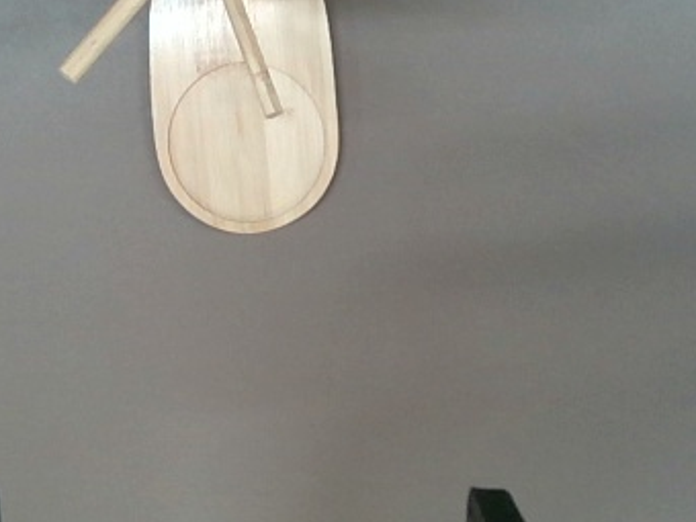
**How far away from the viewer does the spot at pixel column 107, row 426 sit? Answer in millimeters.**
Roughly 646 millimeters

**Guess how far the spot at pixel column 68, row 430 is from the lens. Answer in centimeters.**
Roughly 64.5 centimeters

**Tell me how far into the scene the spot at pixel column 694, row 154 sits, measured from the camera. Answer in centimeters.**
Roughly 62.3 centimeters

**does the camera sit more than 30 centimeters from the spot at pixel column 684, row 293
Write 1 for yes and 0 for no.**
1

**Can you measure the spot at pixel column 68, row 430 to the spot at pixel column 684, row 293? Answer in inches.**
Roughly 20.1 inches

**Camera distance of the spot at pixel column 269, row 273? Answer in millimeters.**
Roughly 623 millimeters

